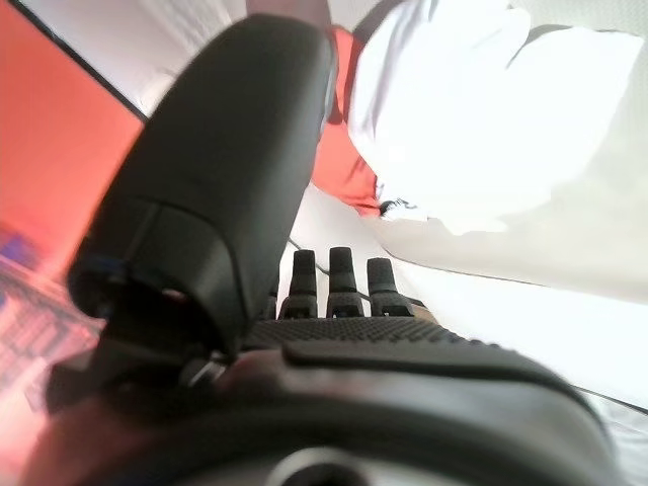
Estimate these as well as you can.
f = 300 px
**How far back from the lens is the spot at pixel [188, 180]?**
about 51 mm

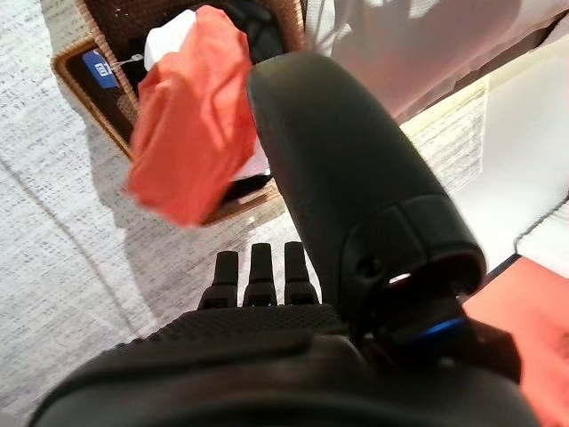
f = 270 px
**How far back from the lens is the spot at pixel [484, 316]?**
about 1849 mm

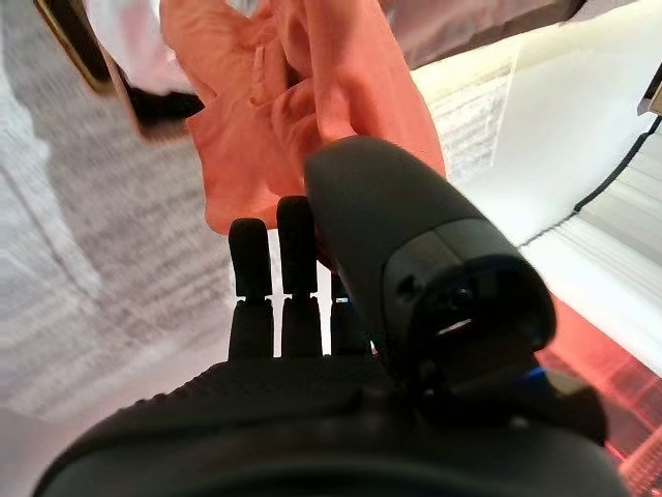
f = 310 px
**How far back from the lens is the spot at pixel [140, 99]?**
about 417 mm

